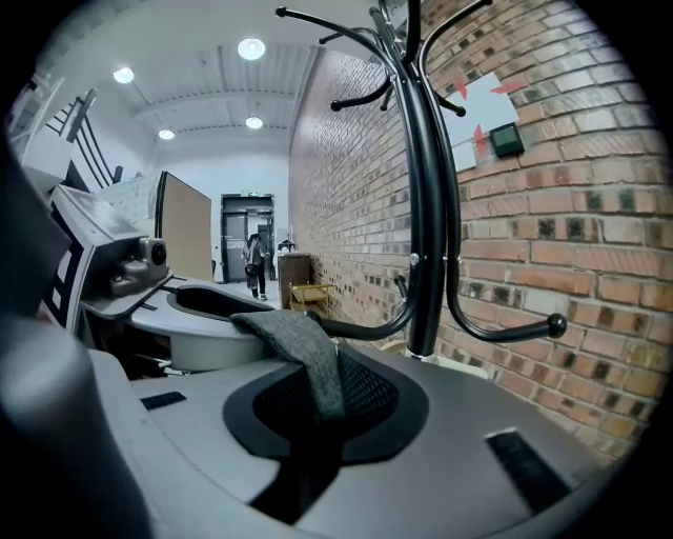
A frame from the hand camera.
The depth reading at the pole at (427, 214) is 5.4 inches.
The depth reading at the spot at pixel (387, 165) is 27.6 inches.
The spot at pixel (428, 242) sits 5.5 inches from the camera.
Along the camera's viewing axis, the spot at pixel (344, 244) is 48.1 inches out.
